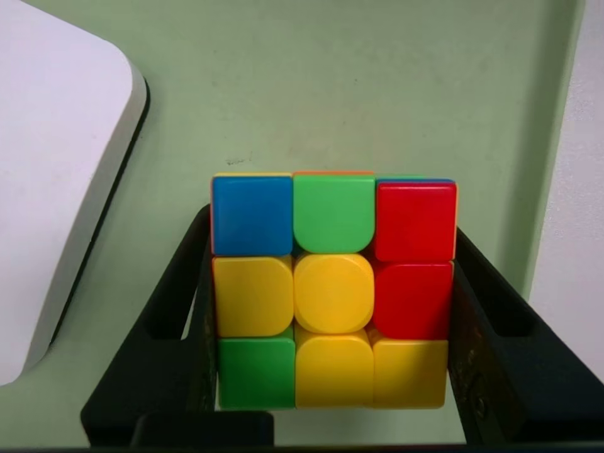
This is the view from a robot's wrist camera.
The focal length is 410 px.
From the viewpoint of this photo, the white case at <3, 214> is 12.9 cm away.
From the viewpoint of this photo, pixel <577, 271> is 15.9 cm away.
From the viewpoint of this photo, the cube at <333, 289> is 10.0 cm away.
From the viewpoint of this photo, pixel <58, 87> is 12.8 cm away.
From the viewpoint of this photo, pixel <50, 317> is 14.3 cm away.
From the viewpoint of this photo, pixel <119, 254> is 16.1 cm away.
